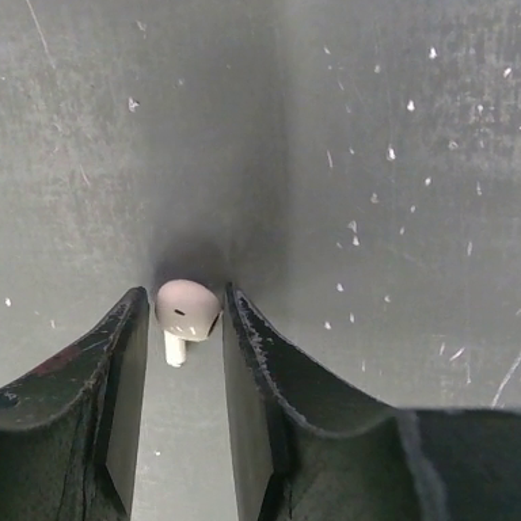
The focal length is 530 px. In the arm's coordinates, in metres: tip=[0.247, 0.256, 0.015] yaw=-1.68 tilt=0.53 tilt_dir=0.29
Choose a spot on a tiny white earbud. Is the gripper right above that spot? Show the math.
Tiny white earbud: at (186, 308)
Spot straight below the gripper: (187, 295)
Gap right in the image: about -0.001 m
Gap up in the image: about -0.004 m
Image right, in the arm's axes = (cos(yaw), sin(yaw)) = (cos(-1.68), sin(-1.68)) = (-0.109, -0.994)
Image up, in the arm's axes = (-sin(yaw), cos(yaw)) = (0.994, -0.109)
Move = gap right * image right + gap up * image up = -0.001 * (-0.109, -0.994) + (-0.004) * (0.994, -0.109) = (-0.004, 0.001) m
New position = tip + move = (0.247, 0.256) + (-0.004, 0.001) = (0.243, 0.257) m
Length of the move = sqrt((-0.004)^2 + 0.001^2) = 0.004 m
Lined up (within 0.02 m)? 0.004 < 0.02, so yes
